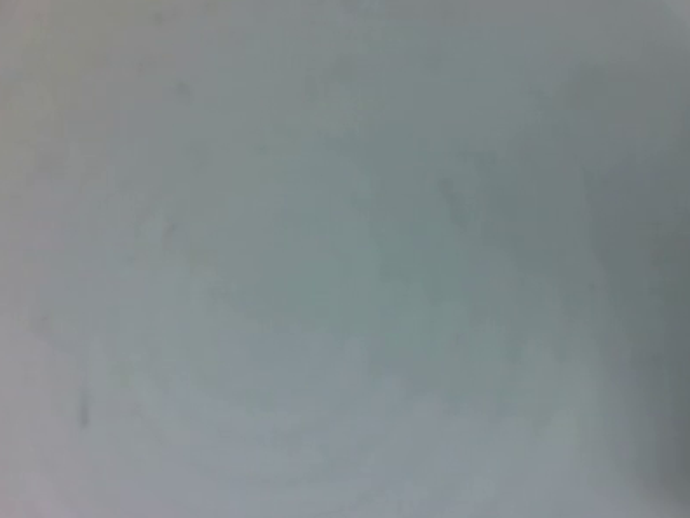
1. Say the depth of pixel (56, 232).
Roughly 201 mm.
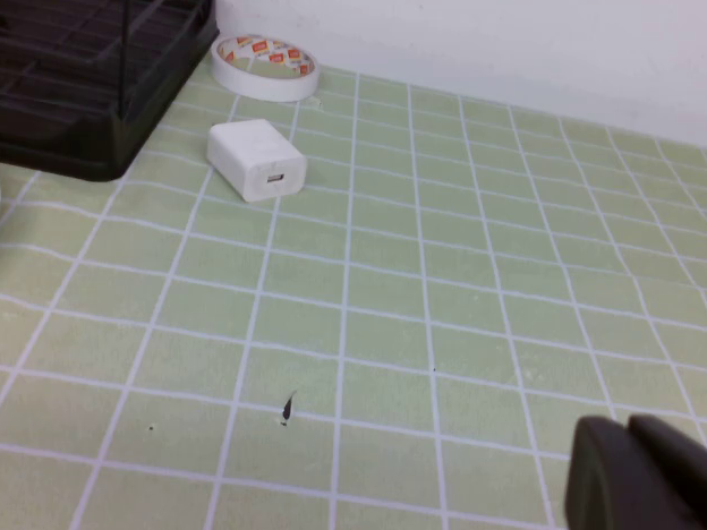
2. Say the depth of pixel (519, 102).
Roughly 676 mm.
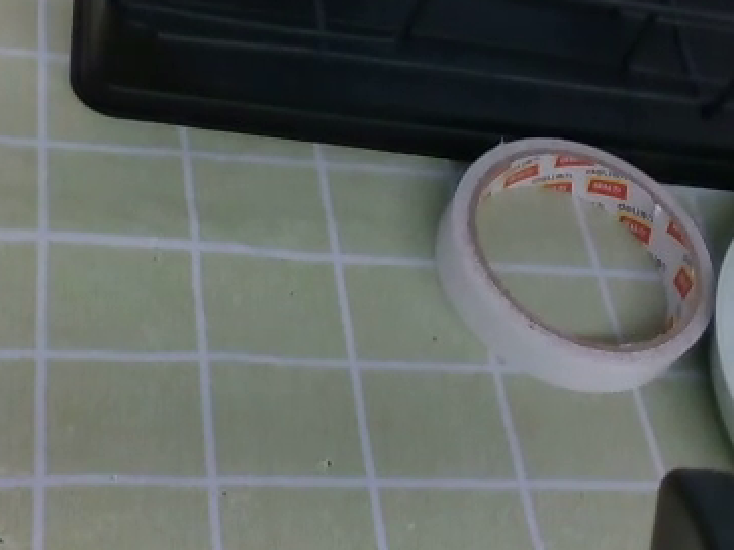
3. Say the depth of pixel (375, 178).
Roughly 450 mm.
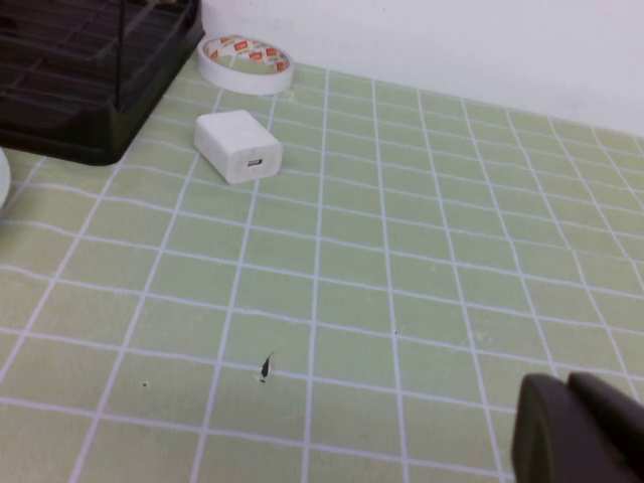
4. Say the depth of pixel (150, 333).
Roughly 326 mm.
